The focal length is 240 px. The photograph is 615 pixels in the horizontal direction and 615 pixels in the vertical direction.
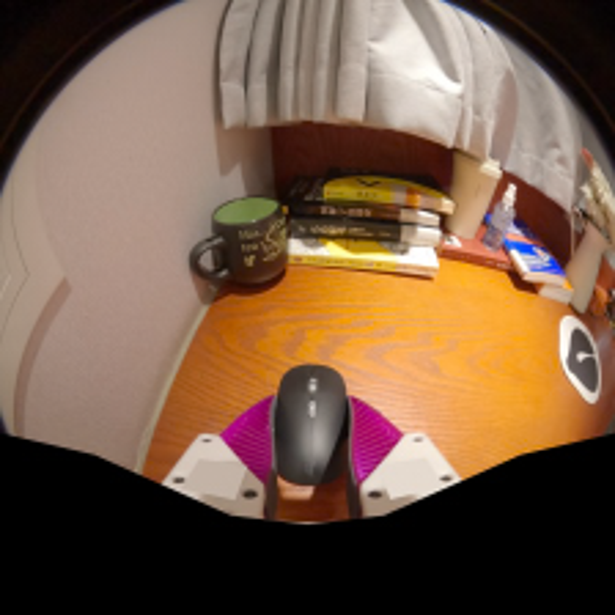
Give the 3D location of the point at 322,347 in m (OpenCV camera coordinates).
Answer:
(0.015, 0.042, 0.244)

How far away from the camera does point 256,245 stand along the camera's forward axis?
0.810ft

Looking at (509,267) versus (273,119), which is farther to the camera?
(509,267)

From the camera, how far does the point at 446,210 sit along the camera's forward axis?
29.6 cm

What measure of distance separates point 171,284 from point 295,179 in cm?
32.6

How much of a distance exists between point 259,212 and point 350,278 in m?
0.144

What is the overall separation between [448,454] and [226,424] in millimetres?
204

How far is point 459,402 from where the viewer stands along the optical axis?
0.189 m

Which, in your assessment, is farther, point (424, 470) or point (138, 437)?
point (138, 437)

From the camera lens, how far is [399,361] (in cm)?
22.8

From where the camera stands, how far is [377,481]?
67mm

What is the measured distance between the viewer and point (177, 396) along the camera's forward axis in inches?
8.01

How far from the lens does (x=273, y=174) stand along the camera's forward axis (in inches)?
17.51

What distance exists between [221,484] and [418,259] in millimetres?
327

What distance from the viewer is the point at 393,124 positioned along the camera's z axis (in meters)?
0.175

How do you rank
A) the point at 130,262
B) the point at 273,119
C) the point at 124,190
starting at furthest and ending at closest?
1. the point at 273,119
2. the point at 130,262
3. the point at 124,190

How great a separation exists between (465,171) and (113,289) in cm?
46.4

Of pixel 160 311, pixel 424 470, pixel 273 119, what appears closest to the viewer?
pixel 424 470

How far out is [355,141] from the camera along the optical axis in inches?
14.56

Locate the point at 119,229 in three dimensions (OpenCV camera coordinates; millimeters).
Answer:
(-143, -59, 131)

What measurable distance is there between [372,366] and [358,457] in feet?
0.472

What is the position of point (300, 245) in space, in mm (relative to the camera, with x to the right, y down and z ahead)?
(-11, -86, 331)

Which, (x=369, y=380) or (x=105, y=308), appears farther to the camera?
(x=369, y=380)
